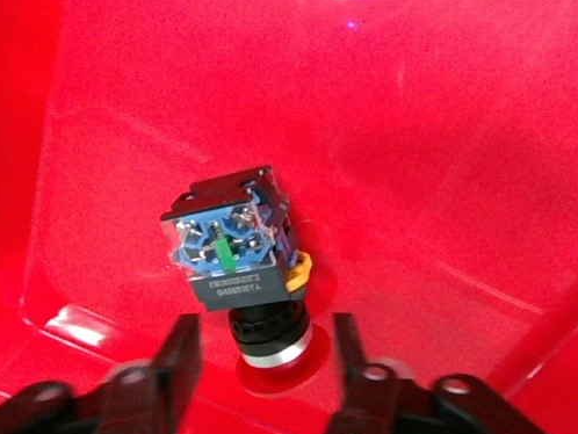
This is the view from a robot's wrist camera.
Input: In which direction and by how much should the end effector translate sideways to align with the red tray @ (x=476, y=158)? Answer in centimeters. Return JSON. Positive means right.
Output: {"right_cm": 7.0}
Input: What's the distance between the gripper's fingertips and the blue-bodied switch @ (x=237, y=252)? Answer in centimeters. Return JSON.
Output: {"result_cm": 5.1}
